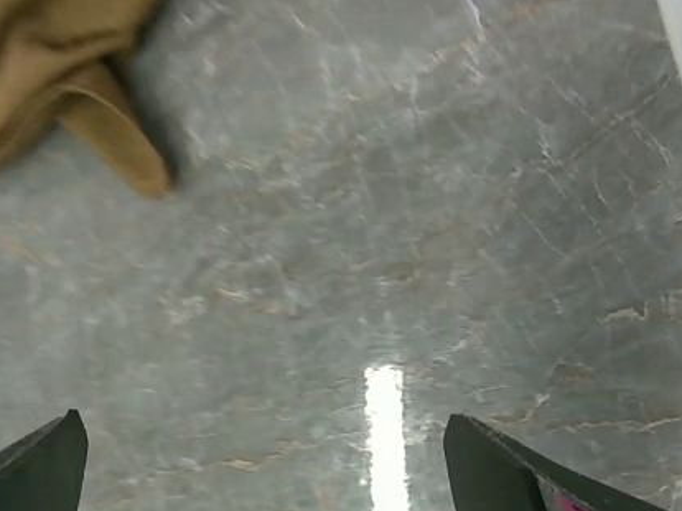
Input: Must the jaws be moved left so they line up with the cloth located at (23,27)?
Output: Yep.
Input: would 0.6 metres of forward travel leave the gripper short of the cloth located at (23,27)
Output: Nope.
